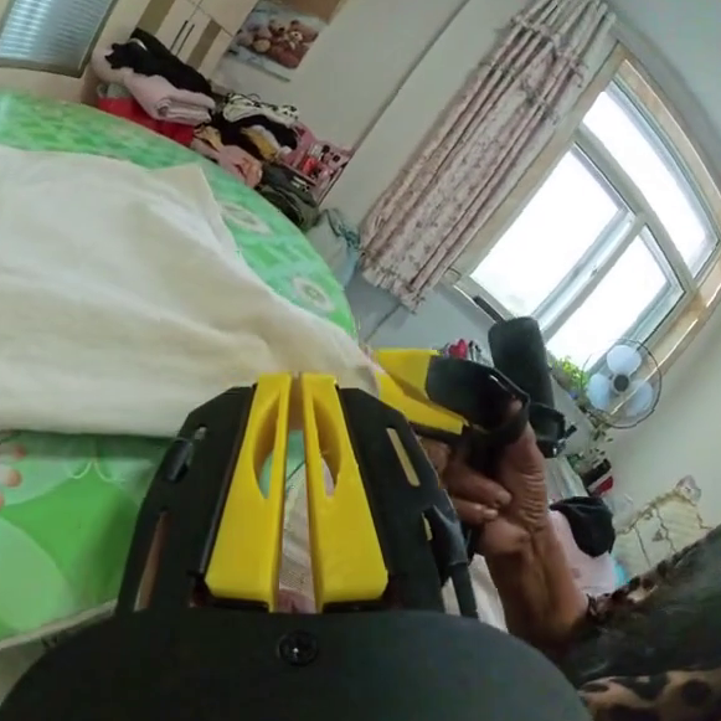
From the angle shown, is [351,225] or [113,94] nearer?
[113,94]

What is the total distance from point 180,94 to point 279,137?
76.9 cm

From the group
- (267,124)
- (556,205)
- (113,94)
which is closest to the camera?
(113,94)

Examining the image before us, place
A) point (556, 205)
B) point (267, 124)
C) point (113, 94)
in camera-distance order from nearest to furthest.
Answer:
point (113, 94)
point (267, 124)
point (556, 205)

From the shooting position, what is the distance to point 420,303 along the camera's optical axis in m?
2.345

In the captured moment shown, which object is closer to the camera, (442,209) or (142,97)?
(142,97)

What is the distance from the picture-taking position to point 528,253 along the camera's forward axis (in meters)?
2.641

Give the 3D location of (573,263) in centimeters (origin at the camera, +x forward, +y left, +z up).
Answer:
(265.7, -182.2, 80.8)

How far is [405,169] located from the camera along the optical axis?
208.8 centimetres

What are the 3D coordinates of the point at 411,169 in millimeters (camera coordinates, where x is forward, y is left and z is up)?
(1994, -353, 1161)

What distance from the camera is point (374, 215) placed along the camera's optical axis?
217.7cm

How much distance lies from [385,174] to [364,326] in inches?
41.73

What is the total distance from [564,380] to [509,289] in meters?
0.842

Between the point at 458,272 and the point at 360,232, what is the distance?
2.339ft

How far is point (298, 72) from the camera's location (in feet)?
6.296

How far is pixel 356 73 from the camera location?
1.930 metres

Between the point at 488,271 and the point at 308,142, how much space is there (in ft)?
5.403

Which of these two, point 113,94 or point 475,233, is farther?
point 475,233

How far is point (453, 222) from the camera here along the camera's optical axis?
2.124 m

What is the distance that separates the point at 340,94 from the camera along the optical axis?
2.006m

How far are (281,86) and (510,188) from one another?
1.655 meters

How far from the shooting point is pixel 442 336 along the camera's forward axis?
257.7 cm

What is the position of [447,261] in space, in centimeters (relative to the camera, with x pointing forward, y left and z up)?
(221.2, -57.3, 63.3)
